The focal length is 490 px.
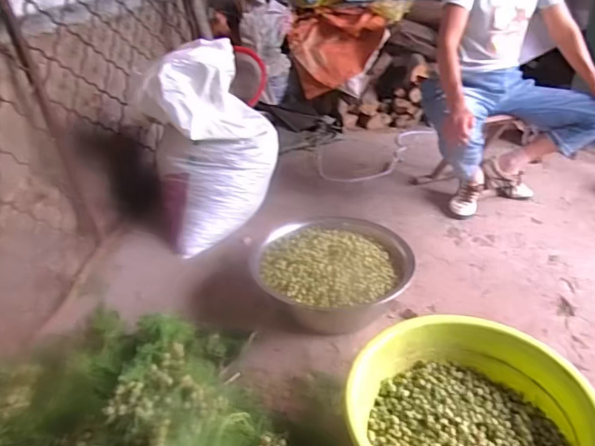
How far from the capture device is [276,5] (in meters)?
2.416

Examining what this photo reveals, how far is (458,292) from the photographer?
1425 mm

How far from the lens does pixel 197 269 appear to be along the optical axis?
154.4 centimetres

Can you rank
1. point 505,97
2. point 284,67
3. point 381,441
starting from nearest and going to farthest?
point 381,441, point 505,97, point 284,67

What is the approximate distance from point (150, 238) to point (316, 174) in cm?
73.6

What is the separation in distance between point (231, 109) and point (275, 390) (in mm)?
866

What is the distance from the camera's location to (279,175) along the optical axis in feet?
6.570

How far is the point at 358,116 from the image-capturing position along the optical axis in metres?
2.478

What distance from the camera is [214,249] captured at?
62.26 inches

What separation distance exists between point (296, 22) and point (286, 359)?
1.789 meters

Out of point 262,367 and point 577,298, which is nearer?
point 262,367

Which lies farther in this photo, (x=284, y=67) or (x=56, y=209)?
(x=284, y=67)

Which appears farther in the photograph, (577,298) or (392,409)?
(577,298)

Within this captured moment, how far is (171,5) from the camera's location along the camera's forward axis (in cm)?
228.0

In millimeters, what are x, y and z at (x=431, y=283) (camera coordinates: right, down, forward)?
(405, 181, 1472)

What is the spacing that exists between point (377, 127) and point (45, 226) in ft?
5.300

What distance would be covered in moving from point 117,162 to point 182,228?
0.372 meters

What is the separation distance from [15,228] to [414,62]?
1.932 meters

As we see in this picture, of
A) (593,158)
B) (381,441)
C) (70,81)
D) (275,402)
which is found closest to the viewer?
(381,441)

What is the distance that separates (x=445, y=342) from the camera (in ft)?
3.478

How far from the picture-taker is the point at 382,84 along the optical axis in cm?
249.1

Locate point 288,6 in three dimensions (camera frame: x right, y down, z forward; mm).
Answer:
(-46, -1077, 2430)

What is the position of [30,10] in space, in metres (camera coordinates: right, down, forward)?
(-0.744, -0.591, 1.358)
